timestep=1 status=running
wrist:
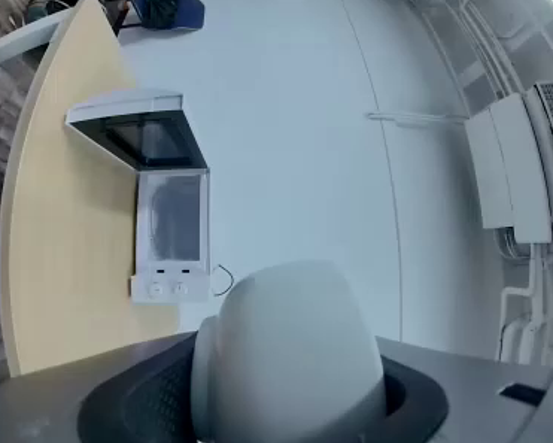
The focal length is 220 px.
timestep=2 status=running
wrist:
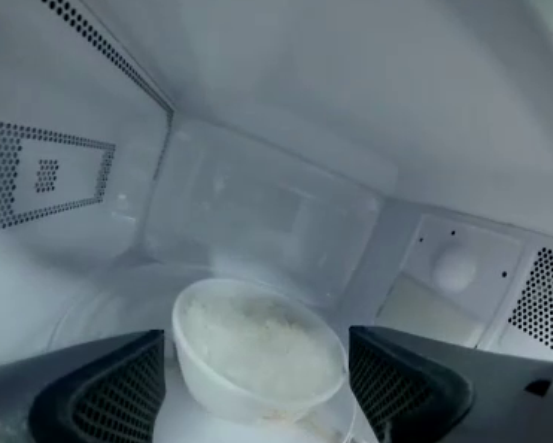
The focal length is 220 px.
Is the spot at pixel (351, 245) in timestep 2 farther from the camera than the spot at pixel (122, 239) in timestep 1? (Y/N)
N

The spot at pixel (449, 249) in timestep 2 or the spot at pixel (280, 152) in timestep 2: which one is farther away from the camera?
spot at pixel (280, 152) in timestep 2

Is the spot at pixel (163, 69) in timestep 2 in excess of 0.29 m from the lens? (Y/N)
N

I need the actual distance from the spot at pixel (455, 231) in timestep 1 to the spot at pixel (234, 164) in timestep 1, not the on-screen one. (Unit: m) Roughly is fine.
1.6

